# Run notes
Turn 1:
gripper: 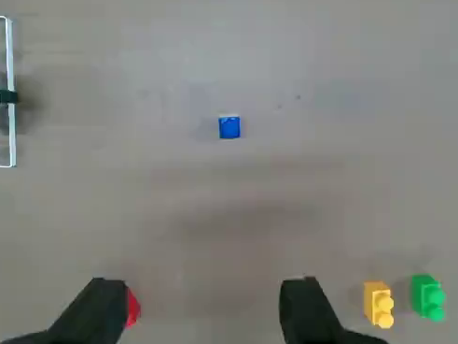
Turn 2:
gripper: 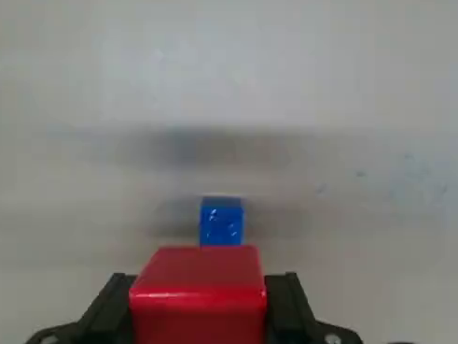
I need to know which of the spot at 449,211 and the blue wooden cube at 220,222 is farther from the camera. The spot at 449,211 lies farther out.
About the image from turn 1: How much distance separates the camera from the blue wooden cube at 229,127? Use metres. The camera is 0.532 m from the blue wooden cube at 229,127.
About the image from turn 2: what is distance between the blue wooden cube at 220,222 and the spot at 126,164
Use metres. ~0.091 m
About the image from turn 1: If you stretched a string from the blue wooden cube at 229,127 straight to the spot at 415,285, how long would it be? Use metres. It comes to 0.433 m.
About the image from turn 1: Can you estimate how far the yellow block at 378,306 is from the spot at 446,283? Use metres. Around 0.154 m.
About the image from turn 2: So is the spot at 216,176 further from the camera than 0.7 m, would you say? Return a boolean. false
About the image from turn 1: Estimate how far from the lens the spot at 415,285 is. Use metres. The spot at 415,285 sits about 0.632 m away.
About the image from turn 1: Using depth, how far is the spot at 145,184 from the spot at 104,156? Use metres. approx 0.079 m
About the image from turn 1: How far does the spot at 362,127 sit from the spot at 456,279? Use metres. Around 0.333 m, point to point.
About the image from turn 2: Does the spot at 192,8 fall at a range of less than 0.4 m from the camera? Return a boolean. true
